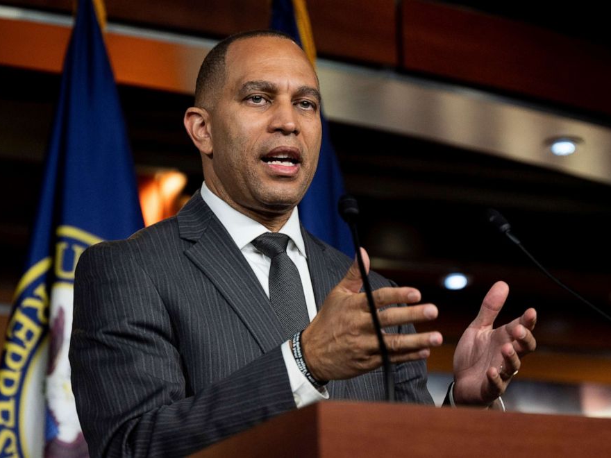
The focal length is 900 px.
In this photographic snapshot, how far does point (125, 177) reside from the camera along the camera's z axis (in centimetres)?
326

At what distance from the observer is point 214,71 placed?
6.84ft

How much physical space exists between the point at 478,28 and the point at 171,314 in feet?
10.3

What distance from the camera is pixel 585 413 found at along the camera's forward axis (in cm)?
668

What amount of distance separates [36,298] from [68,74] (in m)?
0.89

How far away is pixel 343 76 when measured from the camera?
4.15 m

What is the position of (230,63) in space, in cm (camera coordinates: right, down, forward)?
(-17, -38, 205)

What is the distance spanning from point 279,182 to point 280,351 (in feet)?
1.95

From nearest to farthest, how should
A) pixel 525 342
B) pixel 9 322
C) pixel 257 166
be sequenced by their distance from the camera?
pixel 525 342 → pixel 257 166 → pixel 9 322

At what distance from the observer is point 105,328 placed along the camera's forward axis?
1.65m

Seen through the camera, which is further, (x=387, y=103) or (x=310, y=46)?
(x=387, y=103)

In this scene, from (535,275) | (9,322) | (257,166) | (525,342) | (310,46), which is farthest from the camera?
(535,275)

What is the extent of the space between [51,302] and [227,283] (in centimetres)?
139

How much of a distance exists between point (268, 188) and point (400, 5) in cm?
268

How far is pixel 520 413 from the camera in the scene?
1.15 m

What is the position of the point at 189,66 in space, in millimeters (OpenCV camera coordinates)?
(-512, -718, 3984)

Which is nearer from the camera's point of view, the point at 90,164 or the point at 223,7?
the point at 90,164

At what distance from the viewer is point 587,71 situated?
4.67 m

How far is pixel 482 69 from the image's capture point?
14.3 ft

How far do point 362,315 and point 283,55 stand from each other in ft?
2.93

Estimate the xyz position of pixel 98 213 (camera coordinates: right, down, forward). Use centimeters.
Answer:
(-73, -5, 316)

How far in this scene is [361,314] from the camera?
4.28 ft

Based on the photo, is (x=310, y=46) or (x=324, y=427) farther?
(x=310, y=46)
